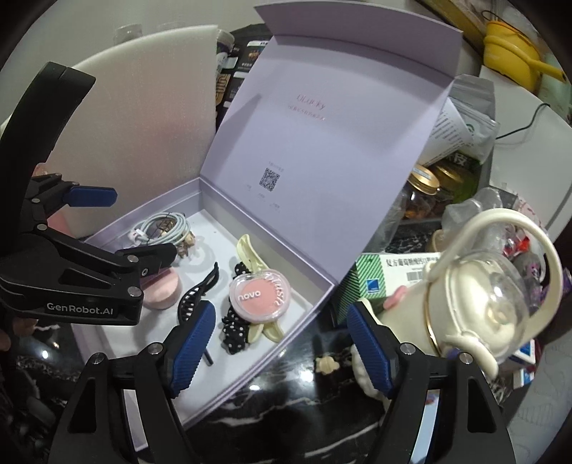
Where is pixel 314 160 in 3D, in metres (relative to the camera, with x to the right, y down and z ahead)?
(0.030, -0.075, 0.186)

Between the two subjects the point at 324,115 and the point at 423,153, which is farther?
the point at 423,153

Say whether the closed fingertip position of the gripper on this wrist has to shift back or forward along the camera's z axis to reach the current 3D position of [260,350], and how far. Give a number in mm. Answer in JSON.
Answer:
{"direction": "forward", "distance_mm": 66}

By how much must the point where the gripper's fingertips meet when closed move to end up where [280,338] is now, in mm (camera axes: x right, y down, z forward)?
(-2, 54, 67)

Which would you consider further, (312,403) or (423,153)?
(423,153)

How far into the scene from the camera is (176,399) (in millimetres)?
150

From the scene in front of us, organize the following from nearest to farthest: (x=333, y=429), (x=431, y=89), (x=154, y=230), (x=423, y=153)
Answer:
(x=431, y=89) → (x=333, y=429) → (x=154, y=230) → (x=423, y=153)

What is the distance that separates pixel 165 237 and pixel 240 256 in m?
0.08

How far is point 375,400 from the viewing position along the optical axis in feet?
0.55

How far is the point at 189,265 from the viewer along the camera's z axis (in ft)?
0.81

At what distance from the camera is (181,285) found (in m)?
0.22

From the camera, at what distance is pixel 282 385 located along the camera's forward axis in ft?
0.58

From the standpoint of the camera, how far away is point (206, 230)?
28.6cm

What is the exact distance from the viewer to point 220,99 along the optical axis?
27.0 cm

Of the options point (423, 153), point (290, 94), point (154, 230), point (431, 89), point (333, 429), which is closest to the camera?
point (431, 89)

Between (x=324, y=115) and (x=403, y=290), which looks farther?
(x=324, y=115)

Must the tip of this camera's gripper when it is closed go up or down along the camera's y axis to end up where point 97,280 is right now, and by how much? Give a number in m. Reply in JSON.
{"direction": "up", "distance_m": 0.019}

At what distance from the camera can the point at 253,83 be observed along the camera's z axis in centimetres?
21.3

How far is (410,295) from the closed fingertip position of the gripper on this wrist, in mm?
91

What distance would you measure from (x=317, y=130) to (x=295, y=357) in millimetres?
217

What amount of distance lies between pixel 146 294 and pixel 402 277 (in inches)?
9.88

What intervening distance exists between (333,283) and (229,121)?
0.727 feet

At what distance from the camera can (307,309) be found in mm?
228

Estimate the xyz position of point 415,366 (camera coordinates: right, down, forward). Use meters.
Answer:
(0.049, 0.045, 0.060)

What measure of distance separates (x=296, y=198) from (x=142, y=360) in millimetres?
175

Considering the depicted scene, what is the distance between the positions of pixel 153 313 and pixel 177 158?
18.8 centimetres

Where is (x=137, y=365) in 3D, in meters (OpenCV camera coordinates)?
(-0.054, 0.045, 0.060)
